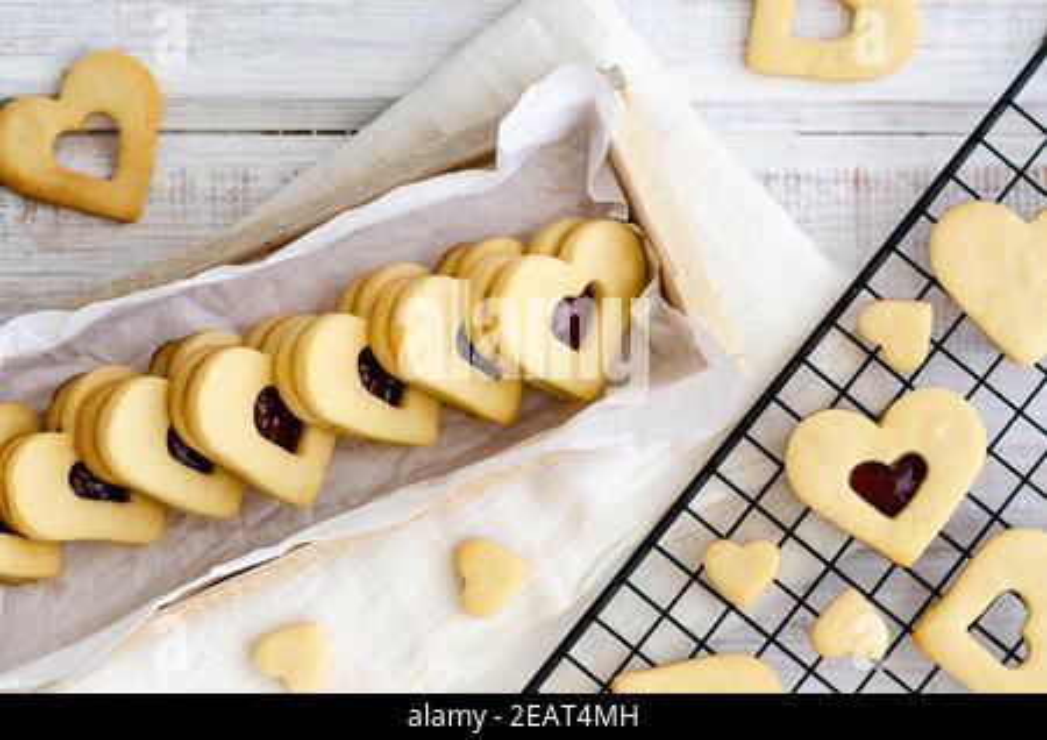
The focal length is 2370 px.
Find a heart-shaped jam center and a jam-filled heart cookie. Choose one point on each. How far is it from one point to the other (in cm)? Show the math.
Heart-shaped jam center: at (889, 482), depth ≈ 74.3 cm
Jam-filled heart cookie: at (889, 468), depth ≈ 74.4 cm
Difference in the image plane ≈ 0.4 cm
Depth difference = 74.4 − 74.3 = 0.1 cm
Straight-line distance = √(difference in the image plane² + depth difference²) = √(0.4² + 0.1²) = 0.4 cm
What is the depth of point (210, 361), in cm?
68.9
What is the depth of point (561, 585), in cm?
75.1
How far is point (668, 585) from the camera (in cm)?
75.7
